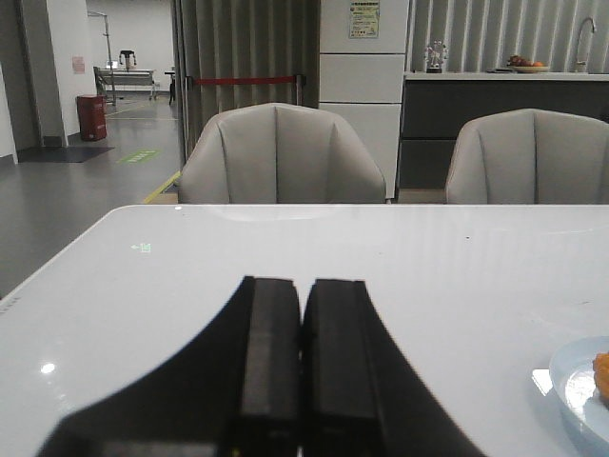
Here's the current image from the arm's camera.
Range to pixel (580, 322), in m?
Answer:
0.511 metres
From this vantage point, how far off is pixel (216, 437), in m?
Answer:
0.063 metres
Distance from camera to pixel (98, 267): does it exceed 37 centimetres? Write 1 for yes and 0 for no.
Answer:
1
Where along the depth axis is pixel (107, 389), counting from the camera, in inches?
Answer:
15.7 inches
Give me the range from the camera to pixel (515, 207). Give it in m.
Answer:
0.916 metres
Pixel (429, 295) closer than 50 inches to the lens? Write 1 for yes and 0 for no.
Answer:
1
